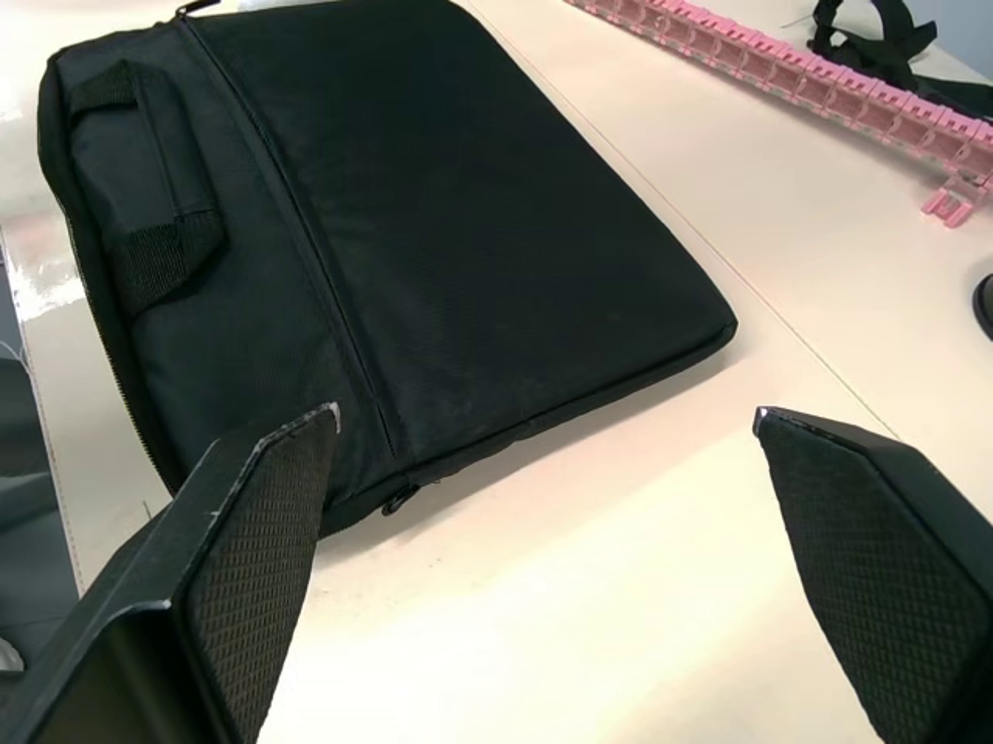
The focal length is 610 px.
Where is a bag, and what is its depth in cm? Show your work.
Pixel: (326, 202)
Endpoints: (102, 340), (563, 117)
Span in pixels = √((563 - 102)² + (340 - 117)²) = 512 px
Actual span ≈ 29.1 cm
Depth = focal length × actual span / span in pixels = 610 × 29.1 / 512 = 34.7 cm
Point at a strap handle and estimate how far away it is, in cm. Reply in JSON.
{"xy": [157, 256], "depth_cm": 29.1}
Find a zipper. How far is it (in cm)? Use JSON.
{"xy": [191, 34], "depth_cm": 39.5}
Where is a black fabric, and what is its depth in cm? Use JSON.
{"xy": [885, 58], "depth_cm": 51.1}
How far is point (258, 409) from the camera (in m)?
0.250
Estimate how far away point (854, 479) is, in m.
0.077
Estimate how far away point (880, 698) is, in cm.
7.0
